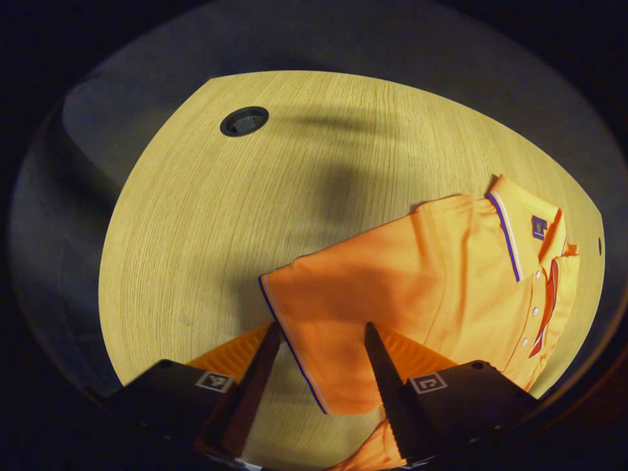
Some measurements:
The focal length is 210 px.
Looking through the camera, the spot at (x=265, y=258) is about 15.4 cm away.
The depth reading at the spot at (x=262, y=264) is 15.3 cm.
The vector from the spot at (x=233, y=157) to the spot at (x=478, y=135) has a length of 28.6 cm.
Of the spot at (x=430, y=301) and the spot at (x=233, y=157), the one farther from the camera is the spot at (x=233, y=157).
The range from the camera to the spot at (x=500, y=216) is 14.7 cm.
